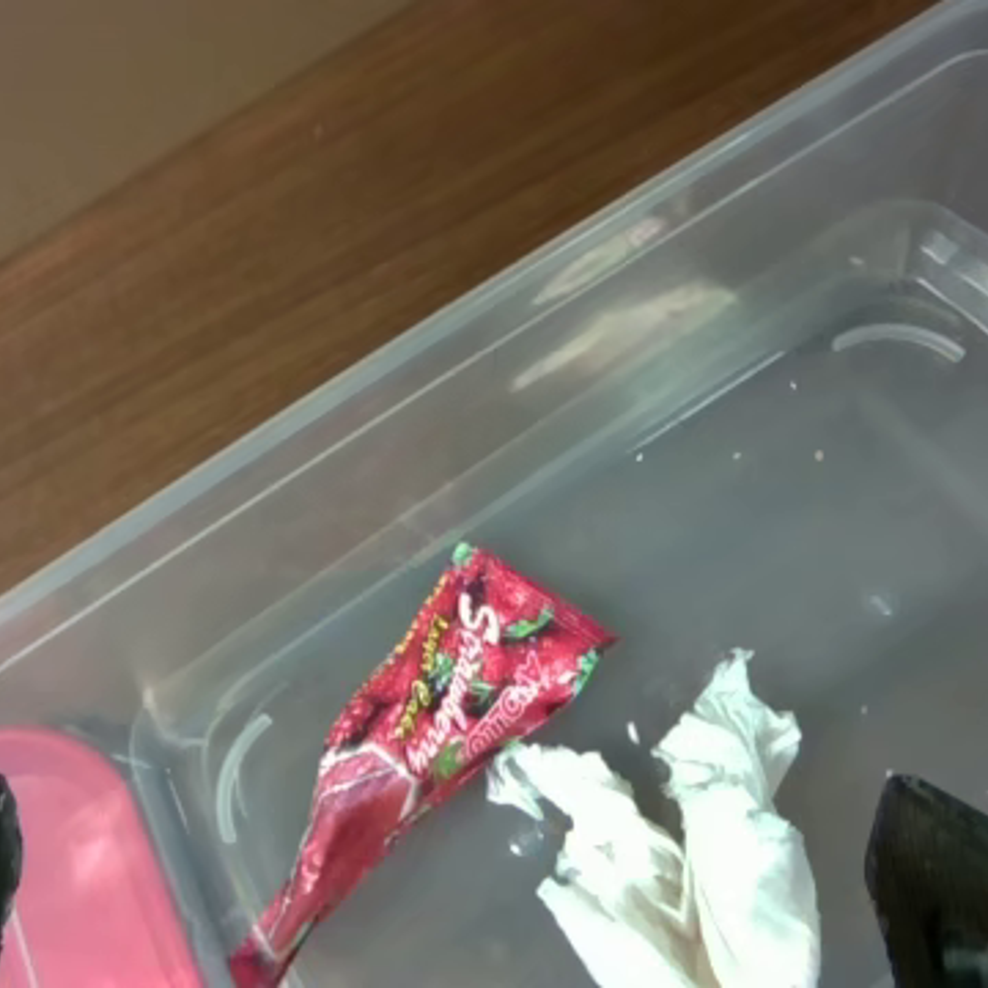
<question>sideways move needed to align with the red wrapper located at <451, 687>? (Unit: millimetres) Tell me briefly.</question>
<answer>Something like 2 mm right.</answer>
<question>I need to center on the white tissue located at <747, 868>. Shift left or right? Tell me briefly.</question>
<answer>Right.</answer>
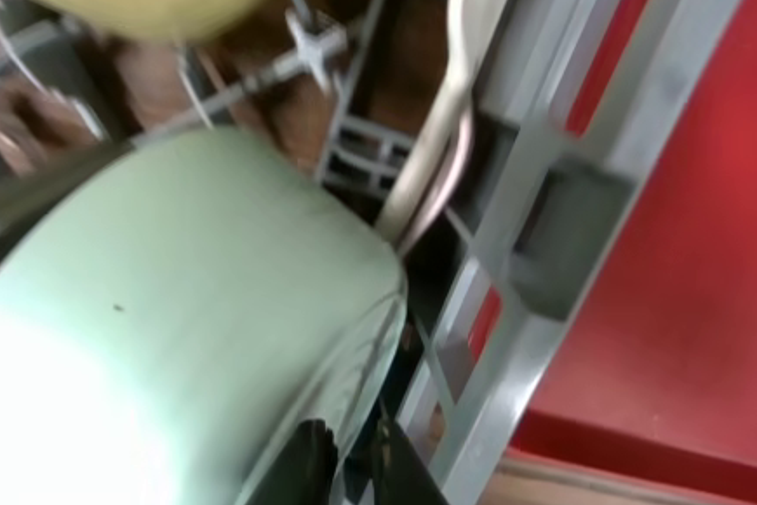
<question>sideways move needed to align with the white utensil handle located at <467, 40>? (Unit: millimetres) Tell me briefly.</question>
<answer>Something like 27 mm right.</answer>
